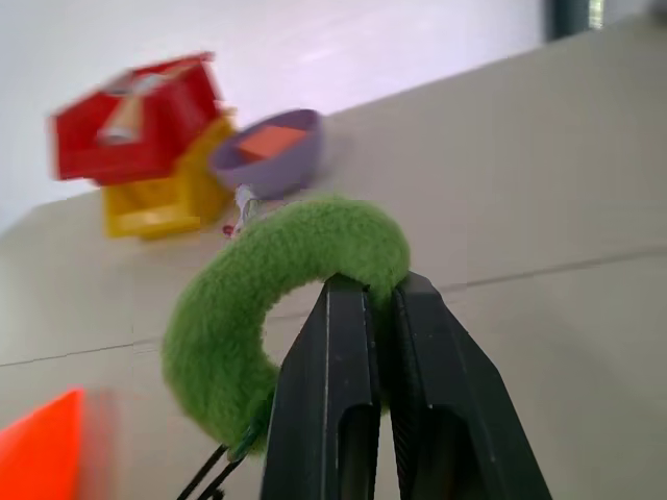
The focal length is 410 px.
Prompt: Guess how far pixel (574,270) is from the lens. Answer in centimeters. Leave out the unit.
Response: 22.2

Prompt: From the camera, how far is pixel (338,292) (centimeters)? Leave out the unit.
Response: 7.8

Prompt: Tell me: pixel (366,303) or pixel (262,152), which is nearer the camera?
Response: pixel (366,303)

